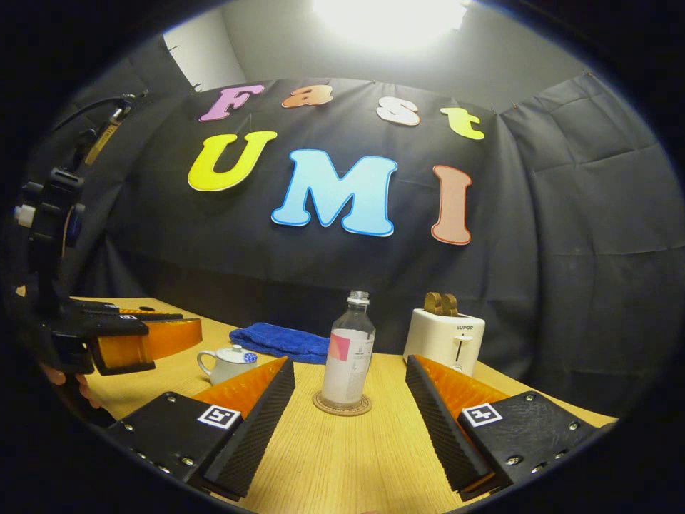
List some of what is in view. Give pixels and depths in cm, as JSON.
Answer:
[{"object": "teapot", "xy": [227, 364], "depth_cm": 23.2}, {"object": "bottle", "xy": [347, 353], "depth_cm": 25.2}, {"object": "coaster", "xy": [342, 405], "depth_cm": 24.3}, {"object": "white toaster", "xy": [444, 339], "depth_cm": 34.8}, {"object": "towel", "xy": [280, 340], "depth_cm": 47.0}]

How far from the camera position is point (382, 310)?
1.928ft

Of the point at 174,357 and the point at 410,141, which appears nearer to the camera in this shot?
the point at 174,357

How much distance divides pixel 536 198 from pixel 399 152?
564 mm

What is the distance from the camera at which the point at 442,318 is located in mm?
369

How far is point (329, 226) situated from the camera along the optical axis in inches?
24.22

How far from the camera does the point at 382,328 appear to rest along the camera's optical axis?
0.583 m

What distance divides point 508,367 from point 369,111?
3.835 feet

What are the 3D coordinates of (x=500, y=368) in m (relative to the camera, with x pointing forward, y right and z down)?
(0.515, 0.511, 0.409)

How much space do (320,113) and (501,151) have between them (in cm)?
76.2

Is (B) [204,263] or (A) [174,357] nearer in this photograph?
(A) [174,357]

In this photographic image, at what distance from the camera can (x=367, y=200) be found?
626 mm

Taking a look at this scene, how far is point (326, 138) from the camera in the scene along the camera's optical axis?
0.684 m

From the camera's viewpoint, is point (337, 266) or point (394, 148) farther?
point (394, 148)

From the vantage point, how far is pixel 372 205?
623mm

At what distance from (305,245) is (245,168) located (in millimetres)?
375

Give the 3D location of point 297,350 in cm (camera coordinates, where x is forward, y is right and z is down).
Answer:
(44.5, -10.0, 22.9)

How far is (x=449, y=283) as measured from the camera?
0.592 metres
